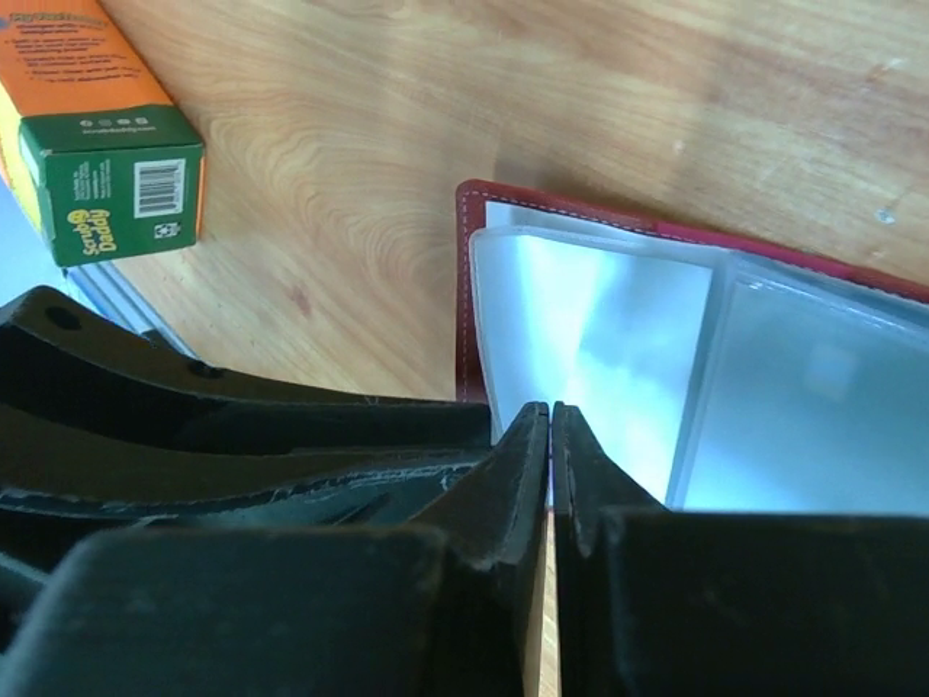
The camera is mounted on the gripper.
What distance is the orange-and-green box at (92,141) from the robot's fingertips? Distance from the fingertips to the orange-and-green box: 25.9 cm.
